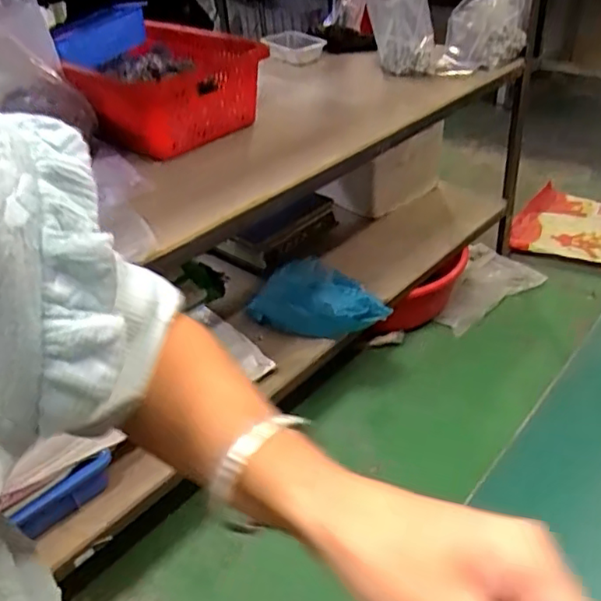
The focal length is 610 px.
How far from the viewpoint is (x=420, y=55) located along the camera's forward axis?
1.405m

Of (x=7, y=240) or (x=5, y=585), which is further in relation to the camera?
(x=5, y=585)

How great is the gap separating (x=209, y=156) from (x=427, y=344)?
0.720 meters

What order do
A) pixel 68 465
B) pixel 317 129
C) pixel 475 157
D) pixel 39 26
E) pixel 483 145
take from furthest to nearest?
pixel 483 145
pixel 475 157
pixel 317 129
pixel 39 26
pixel 68 465

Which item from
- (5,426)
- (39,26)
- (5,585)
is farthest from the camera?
(39,26)

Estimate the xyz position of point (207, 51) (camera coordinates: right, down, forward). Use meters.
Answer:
(-0.198, -0.530, 1.305)

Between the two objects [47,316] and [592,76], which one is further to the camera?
[592,76]

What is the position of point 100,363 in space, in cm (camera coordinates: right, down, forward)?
(-8.3, 2.6, 25.5)

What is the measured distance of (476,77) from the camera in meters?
1.295

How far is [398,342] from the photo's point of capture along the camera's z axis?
1.493 meters

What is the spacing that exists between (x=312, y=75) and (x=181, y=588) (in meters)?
1.142

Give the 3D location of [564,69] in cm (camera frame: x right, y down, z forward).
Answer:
(102.5, -89.4, 233.8)

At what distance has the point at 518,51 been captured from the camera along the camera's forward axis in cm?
124.4

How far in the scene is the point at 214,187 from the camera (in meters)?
1.581

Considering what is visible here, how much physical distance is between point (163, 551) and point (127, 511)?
0.168 meters

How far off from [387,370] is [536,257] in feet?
1.922

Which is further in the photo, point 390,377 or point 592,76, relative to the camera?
point 592,76

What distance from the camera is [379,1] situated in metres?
1.430

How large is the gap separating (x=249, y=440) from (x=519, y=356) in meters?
1.136

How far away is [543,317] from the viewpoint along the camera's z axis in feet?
4.752

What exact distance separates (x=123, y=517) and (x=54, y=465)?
0.162 m

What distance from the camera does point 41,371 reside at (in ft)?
0.828

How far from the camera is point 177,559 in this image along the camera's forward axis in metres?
1.100
